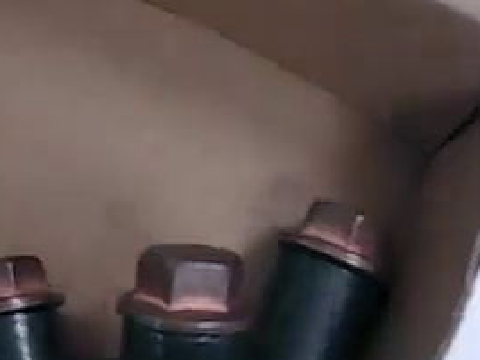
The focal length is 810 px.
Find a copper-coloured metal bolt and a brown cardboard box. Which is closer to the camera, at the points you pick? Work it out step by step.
Copper-coloured metal bolt: pixel (339, 231), depth ≈ 13.8 cm
Brown cardboard box: pixel (77, 47), depth ≈ 16.1 cm
Comparison: 13.8 < 16.1
Closer to the camera: copper-coloured metal bolt
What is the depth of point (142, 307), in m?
0.115
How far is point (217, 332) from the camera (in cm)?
11.2
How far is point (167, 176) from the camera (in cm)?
15.7
